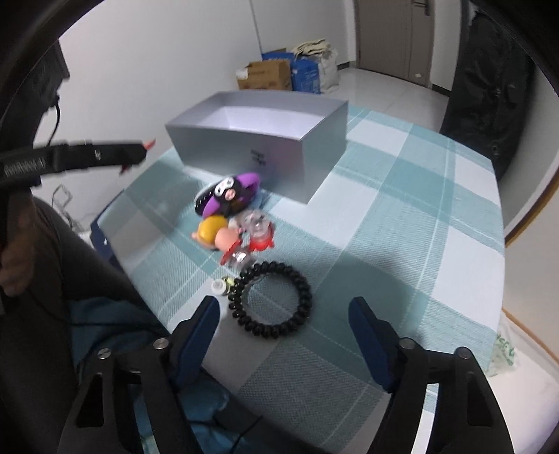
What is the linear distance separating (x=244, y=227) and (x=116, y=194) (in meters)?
1.044

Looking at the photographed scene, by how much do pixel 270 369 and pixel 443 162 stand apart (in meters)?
0.279

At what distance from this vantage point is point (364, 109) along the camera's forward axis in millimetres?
285

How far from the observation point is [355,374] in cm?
10.5

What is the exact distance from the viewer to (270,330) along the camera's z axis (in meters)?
0.121

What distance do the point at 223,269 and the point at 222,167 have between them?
0.358 ft

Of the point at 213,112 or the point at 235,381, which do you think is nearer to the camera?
the point at 235,381

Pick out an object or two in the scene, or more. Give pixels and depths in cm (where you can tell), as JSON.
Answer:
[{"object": "box", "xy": [259, 140], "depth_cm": 14.9}, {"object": "clear red-based ornament", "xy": [259, 231]}, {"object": "purple band", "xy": [231, 197]}, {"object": "small white bead", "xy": [221, 287], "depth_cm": 13.8}, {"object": "black coil hair tie", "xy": [271, 302]}]

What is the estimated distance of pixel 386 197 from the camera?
0.176 m

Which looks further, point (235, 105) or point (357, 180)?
point (235, 105)

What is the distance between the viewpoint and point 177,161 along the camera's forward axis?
25.3cm

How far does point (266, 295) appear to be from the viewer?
14.1cm

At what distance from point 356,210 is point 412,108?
1563mm

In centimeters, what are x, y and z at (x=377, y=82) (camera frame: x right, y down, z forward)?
(83.8, -145.4, 143.6)

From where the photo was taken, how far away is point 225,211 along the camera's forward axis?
14.3 centimetres

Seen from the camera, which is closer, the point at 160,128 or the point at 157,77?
the point at 157,77

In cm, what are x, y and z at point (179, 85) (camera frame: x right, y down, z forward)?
(-52.4, -77.0, 75.4)

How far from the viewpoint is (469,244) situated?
13.7 cm
